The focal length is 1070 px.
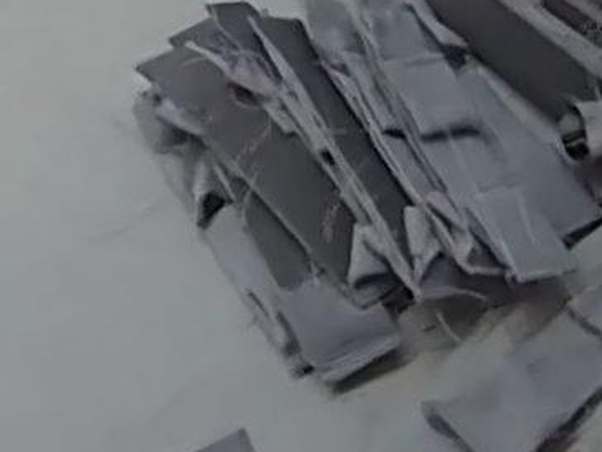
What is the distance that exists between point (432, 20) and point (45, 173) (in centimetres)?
25.5

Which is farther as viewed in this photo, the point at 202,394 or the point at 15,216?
the point at 15,216

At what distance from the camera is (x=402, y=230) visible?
0.562 m

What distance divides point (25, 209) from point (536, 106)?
0.319m

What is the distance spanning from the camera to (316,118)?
59.6 cm

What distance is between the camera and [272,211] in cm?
59.2

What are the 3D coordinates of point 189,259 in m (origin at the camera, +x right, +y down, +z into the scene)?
(-0.064, 0.018, 0.614)

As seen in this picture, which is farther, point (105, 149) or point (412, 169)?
point (105, 149)

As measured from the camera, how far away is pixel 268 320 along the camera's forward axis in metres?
0.585

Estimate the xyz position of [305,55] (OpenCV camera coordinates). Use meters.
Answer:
(0.002, -0.100, 0.624)

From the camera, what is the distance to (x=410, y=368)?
58.3 cm

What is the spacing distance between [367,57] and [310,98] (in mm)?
49

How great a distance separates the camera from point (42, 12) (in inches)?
27.33

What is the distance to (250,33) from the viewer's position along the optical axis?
637mm

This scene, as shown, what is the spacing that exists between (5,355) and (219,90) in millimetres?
191

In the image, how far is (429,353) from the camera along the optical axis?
58.7 cm

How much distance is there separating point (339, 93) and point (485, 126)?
0.303 ft

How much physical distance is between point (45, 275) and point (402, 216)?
21.3 centimetres

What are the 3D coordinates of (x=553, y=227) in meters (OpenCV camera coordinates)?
(0.143, 0.001, 0.612)

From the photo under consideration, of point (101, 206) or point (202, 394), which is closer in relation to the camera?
point (202, 394)

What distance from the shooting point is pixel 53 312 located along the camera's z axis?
614 millimetres
